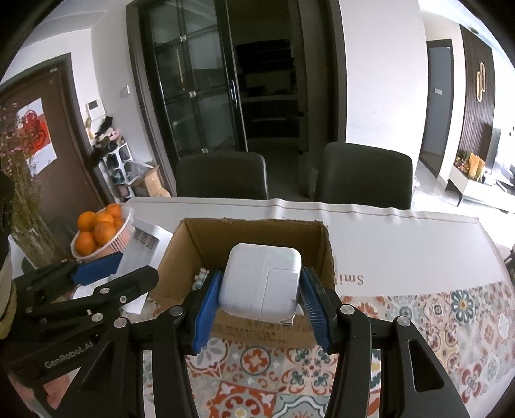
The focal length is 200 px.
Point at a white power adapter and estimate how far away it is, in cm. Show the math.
Pixel: (262, 286)
Edge pixels: (223, 279), (298, 287)
Size in the image = √((298 - 223)² + (287 - 279)²) = 75 px
Physical size ≈ 4.2 cm
Depth = focal length × physical size / size in the image = 200 × 4.2 / 75 = 11.2 cm
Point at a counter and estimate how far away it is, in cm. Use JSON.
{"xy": [402, 250], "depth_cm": 38.9}
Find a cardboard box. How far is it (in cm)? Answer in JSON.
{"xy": [180, 257], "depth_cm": 30.9}
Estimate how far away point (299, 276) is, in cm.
10.9
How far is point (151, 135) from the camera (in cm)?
141.3
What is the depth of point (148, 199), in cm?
70.6
